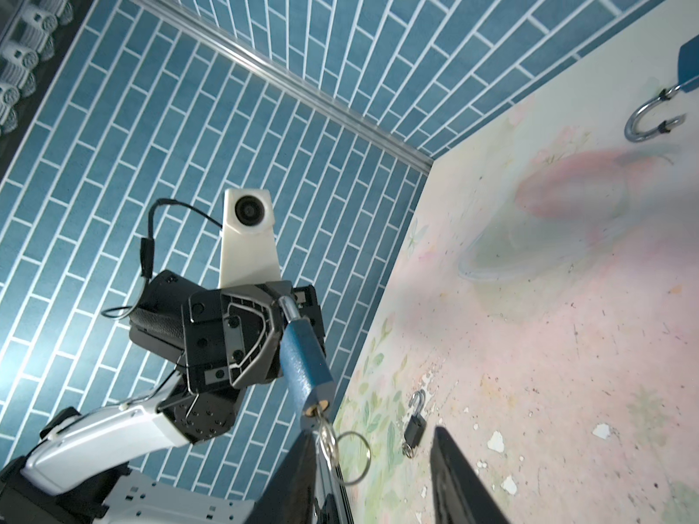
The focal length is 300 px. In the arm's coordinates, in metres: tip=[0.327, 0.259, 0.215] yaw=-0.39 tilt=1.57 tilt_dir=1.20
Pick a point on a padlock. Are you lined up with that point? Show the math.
Padlock: pixel (414, 430)
Where the gripper would land, going straight down: below the image
Error right in the image ≈ -0.208 m
Error up in the image ≈ 0.204 m
Image right, in the arm's axes = (cos(yaw), sin(yaw)) = (cos(-0.39), sin(-0.39)) = (0.925, -0.380)
Image up, in the arm's axes = (-sin(yaw), cos(yaw)) = (0.380, 0.925)
Move = error right × image right + error up × image up = -0.208 × (0.925, -0.380) + 0.204 × (0.380, 0.925) = (-0.115, 0.268) m
Goal = tip + move = (0.327, 0.259) + (-0.115, 0.268) = (0.212, 0.527) m
Length of the move = √((-0.115)² + 0.268²) = 0.292 m
Lined up (within 0.02 m)? 0.292 ≥ 0.02, so no
